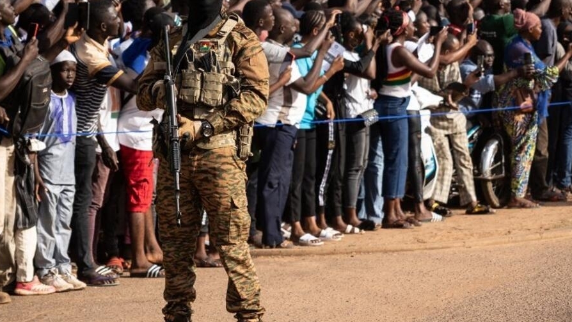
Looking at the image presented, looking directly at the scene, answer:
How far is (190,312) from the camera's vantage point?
43.6 ft

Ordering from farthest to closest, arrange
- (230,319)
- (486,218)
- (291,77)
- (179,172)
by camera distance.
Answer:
1. (486,218)
2. (291,77)
3. (230,319)
4. (179,172)

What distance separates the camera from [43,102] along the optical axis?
17345 mm

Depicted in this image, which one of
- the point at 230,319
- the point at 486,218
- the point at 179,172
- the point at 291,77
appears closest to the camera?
the point at 179,172

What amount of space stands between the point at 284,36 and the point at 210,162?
311 inches

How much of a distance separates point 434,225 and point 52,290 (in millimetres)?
7069

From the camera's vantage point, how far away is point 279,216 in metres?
21.3

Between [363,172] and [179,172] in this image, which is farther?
[363,172]

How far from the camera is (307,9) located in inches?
942

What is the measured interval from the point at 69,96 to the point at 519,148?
29.4ft

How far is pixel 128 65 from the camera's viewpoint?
19.0 m

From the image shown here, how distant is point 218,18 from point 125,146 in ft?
20.9

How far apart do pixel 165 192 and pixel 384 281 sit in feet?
17.4

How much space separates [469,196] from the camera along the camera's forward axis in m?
25.6

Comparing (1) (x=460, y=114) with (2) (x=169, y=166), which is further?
(1) (x=460, y=114)

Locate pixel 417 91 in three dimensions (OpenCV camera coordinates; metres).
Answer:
(1.40, -0.74, 24.76)

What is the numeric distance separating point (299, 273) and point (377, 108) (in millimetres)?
4853

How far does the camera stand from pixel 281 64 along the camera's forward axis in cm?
2015

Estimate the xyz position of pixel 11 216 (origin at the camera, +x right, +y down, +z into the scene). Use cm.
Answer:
(-206, 42, 1749)

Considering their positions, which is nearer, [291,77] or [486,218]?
[291,77]

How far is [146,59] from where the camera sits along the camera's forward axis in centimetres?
1925

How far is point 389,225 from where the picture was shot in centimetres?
2398

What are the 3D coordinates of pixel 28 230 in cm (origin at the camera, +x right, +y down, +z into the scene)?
(-195, 53, 1761)
